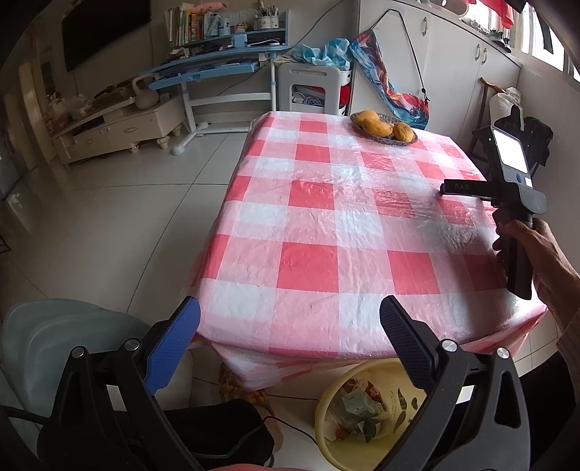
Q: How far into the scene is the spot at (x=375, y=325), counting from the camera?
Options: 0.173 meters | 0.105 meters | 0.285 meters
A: 0.173 meters
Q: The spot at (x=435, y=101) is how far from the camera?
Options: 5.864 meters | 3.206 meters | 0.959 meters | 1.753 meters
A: 0.959 meters
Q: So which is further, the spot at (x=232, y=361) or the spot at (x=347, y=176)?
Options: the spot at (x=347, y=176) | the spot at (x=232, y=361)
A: the spot at (x=347, y=176)
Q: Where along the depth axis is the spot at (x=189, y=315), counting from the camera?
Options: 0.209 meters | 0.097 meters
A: 0.097 meters
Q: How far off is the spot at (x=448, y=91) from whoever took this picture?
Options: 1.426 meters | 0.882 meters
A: 0.882 meters
